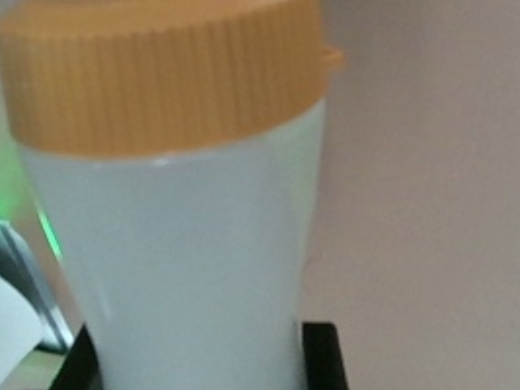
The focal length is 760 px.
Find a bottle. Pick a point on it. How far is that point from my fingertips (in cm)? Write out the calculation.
Where the fingertips would meet: pixel (214, 363), depth ~ 16.4 cm
Bottle: pixel (166, 77), depth ~ 9.1 cm
Forward = object depth - fingertip depth = 9.1 - 16.4 = -7.3 cm
Right of the fingertips ~ -0.1 cm
Down from the fingertips ~ -6.1 cm
Distance = sqrt(forward**2 + right**2 + down**2) = sqrt((-7.3)**2 + (-0.1)**2 + (-6.1)**2) = 9.5 cm
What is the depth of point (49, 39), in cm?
9.2
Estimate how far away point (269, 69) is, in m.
0.096
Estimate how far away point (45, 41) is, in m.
0.093
